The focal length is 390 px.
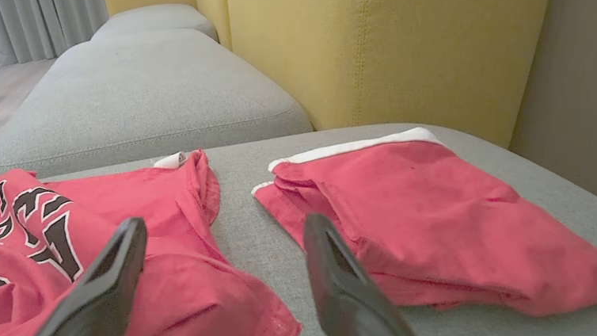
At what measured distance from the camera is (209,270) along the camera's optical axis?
164 millimetres

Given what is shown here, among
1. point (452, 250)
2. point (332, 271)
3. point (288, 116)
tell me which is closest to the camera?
point (332, 271)

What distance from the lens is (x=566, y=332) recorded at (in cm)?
22.2

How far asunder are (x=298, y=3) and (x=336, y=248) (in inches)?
28.49

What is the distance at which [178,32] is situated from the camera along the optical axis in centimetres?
129.9

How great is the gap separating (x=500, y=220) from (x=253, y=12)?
39.38 inches

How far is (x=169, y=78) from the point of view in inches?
29.31

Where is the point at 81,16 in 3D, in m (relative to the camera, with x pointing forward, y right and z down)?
(3.119, -1.834, -1.309)

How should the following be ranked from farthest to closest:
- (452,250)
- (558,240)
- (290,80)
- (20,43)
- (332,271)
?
(20,43) > (290,80) > (558,240) > (452,250) > (332,271)

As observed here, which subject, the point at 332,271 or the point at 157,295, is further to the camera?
the point at 157,295

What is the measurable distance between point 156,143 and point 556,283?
539mm

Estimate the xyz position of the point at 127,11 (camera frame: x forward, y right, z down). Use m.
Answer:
(2.300, -1.041, -0.965)

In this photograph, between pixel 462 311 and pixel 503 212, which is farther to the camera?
pixel 503 212

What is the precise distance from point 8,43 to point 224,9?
2.620m

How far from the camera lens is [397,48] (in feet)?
1.942

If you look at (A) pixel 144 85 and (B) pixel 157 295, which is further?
(A) pixel 144 85

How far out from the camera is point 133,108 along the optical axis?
63.1cm

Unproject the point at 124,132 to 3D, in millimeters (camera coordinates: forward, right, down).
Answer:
(596, -278, -59)

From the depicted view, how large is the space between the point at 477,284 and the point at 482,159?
25.6 centimetres

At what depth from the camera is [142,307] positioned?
15.7cm

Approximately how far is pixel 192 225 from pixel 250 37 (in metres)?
1.022

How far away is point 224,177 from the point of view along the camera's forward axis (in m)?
0.364

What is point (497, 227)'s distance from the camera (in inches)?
10.16
